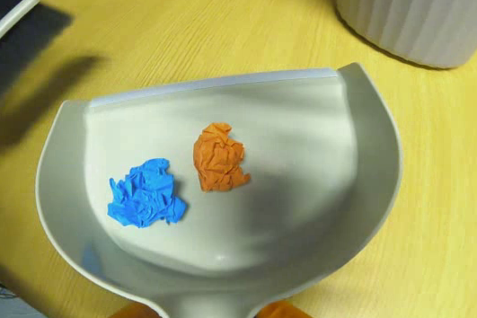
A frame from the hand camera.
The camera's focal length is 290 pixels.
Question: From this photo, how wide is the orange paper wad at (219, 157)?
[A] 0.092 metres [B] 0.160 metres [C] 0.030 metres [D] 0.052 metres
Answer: [C] 0.030 metres

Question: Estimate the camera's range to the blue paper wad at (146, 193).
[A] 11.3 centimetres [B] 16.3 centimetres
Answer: [B] 16.3 centimetres

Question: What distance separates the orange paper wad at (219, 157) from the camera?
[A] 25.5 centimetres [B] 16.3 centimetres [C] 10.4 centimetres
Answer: [B] 16.3 centimetres

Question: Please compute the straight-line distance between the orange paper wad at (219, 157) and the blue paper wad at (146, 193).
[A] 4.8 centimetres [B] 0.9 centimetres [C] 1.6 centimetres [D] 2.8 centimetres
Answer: [A] 4.8 centimetres

